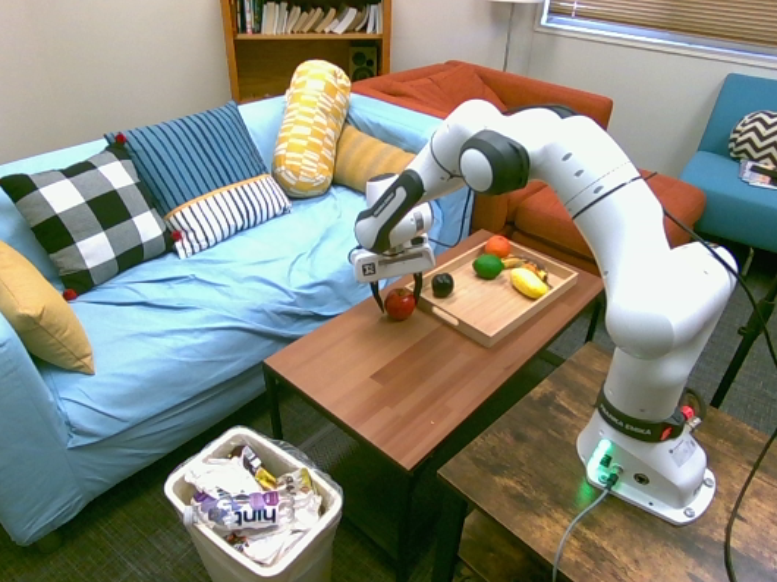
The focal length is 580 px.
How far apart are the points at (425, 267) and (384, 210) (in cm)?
30.5
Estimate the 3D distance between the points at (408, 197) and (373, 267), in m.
0.34
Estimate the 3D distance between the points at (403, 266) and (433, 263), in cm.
7.2
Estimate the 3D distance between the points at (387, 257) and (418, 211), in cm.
17.6
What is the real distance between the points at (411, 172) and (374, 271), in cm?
37.9
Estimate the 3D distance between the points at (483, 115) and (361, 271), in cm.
54.8
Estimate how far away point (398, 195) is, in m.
1.12
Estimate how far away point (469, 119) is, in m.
0.97
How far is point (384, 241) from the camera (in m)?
1.21
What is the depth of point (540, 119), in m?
0.90
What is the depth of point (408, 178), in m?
1.08
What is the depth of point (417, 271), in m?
1.43
